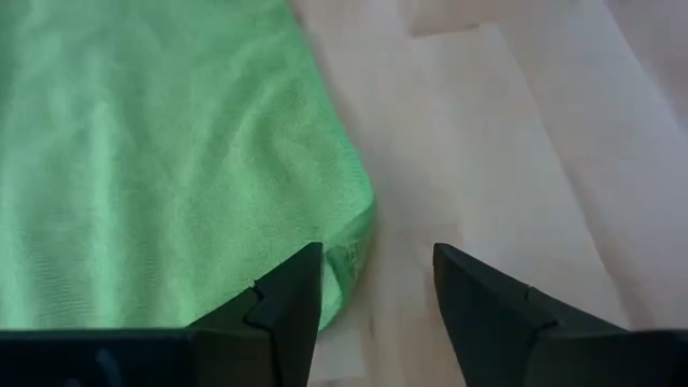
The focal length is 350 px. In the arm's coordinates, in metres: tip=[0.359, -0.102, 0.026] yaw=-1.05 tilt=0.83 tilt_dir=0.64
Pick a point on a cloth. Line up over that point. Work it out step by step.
Cloth: at (183, 170)
Where the gripper would land: (382, 273)
Gap right in the picture ≈ -0.088 m
Gap up in the picture ≈ 0.051 m
Picture right, in the arm's axes = (cos(yaw), sin(yaw)) = (cos(-1.05), sin(-1.05)) = (0.498, -0.867)
Picture up, in the arm's axes = (-sin(yaw), cos(yaw)) = (0.867, 0.498)
Move = gap right × picture right + gap up × picture up = -0.088 × (0.498, -0.867) + 0.051 × (0.867, 0.498) = (0.000, 0.102) m
Target = tip + move = (0.359, -0.102) + (0.000, 0.102) = (0.359, 0.000) m
Length of the move = √(0.000² + 0.102²) = 0.102 m
Lined up before moving (within 0.02 m)? 0.102 ≥ 0.02, so no
